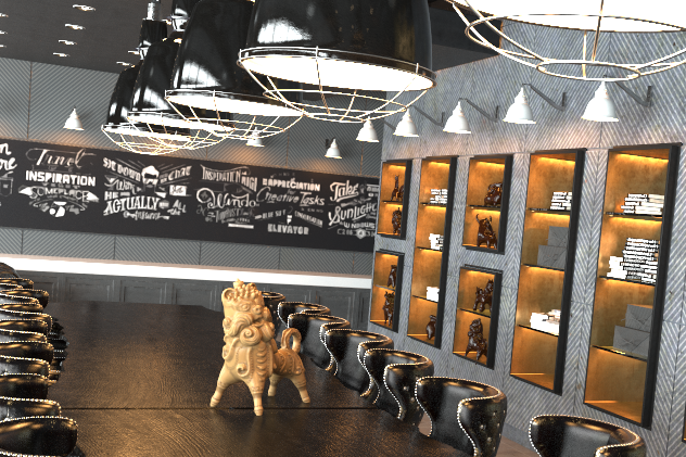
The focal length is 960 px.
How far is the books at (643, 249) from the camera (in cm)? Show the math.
Opposite edges: (623, 248), (658, 246)
Actual size ~ 23.9 cm
Size in pixels = sqrt((658 - 623)**2 + (248 - 246)**2) = 35 px
Distance from the camera = focal length * actual size / size in pixels = 960 * 23.9 / 35 = 655.5 cm
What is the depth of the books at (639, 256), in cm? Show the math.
Opposite edges: (623, 254), (658, 258)
Actual size ~ 23.7 cm
Size in pixels = sqrt((658 - 623)**2 + (258 - 254)**2) = 35 px
Distance from the camera = focal length * actual size / size in pixels = 960 * 23.7 / 35 = 650.1 cm
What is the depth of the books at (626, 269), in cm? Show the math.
Opposite edges: (610, 269), (643, 270)
Actual size ~ 22.4 cm
Size in pixels = sqrt((643 - 610)**2 + (270 - 269)**2) = 33 px
Distance from the camera = focal length * actual size / size in pixels = 960 * 22.4 / 33 = 651.6 cm
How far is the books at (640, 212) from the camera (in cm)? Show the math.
Opposite edges: (622, 212), (662, 213)
Actual size ~ 27.5 cm
Size in pixels = sqrt((662 - 622)**2 + (213 - 212)**2) = 40 px
Distance from the camera = focal length * actual size / size in pixels = 960 * 27.5 / 40 = 660.0 cm
